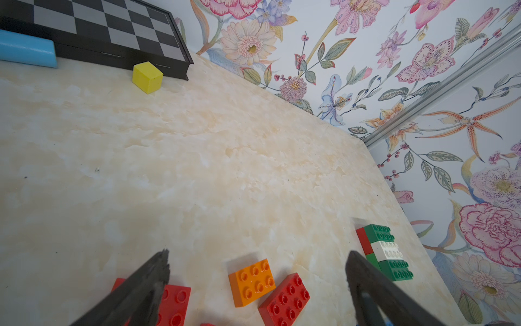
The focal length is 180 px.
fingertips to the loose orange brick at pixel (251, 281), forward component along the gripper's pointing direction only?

0.064m.

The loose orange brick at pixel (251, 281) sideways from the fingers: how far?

Left 0.008m.

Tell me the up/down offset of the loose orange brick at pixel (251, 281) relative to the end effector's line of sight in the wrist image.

Down 0.122m.

